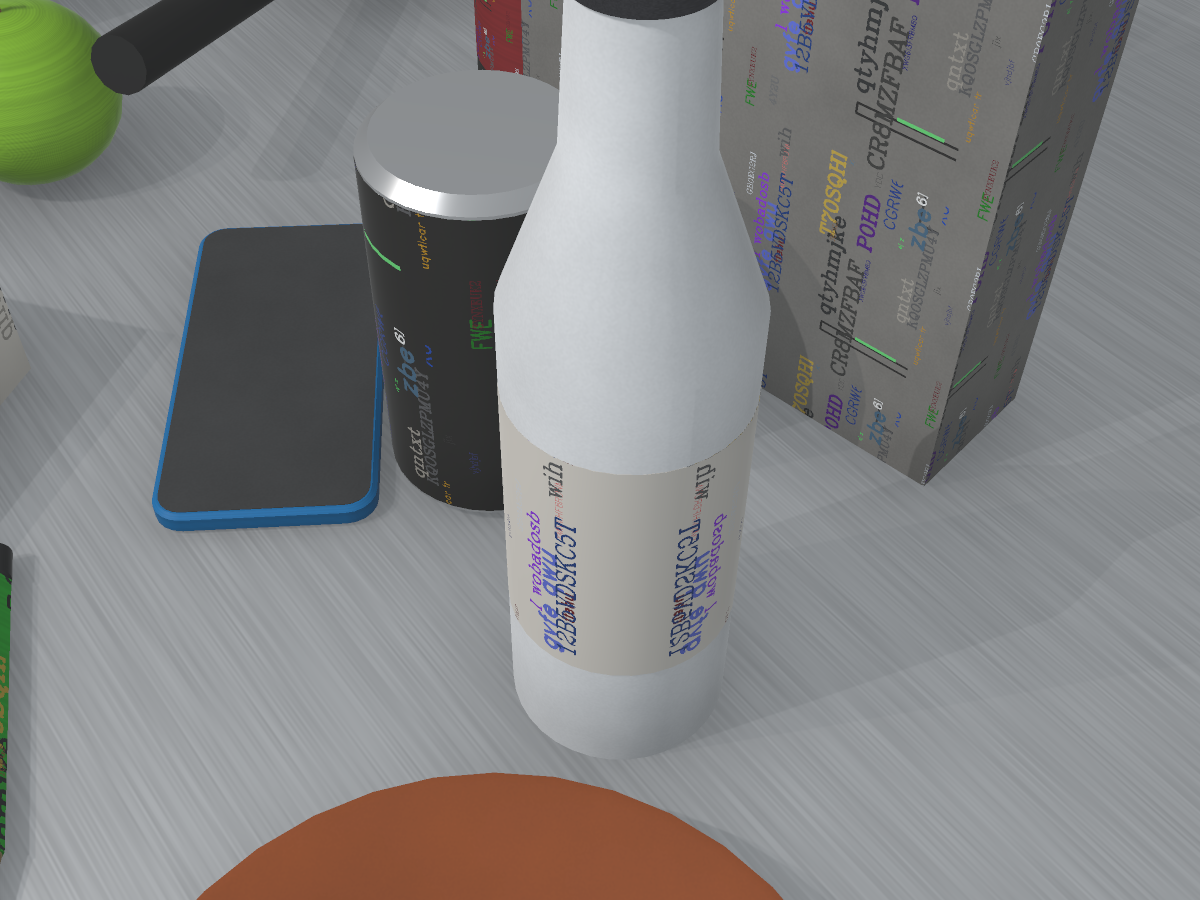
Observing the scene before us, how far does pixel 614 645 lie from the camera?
353 millimetres

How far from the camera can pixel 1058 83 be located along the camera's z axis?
1.204 ft

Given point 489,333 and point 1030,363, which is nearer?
point 489,333

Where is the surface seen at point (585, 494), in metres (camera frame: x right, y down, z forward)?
(-0.003, 0.010, 0.314)

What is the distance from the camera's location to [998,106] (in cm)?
36.2

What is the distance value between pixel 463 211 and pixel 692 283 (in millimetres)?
100

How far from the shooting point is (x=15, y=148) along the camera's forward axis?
528mm

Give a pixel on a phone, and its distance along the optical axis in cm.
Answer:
[275, 385], 47.8 cm

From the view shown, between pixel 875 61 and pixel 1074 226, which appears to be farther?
pixel 1074 226

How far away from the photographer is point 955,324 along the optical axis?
1.354 feet

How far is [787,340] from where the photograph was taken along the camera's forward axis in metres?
0.467

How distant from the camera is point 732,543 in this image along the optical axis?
34.7cm

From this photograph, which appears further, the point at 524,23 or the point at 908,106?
the point at 524,23

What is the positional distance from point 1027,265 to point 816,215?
6.4 cm

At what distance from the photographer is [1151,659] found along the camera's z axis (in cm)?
41.6

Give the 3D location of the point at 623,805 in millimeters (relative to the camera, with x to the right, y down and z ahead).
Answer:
(6, 88, 356)

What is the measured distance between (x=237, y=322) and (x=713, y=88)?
0.910ft

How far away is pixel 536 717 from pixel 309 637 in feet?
0.240
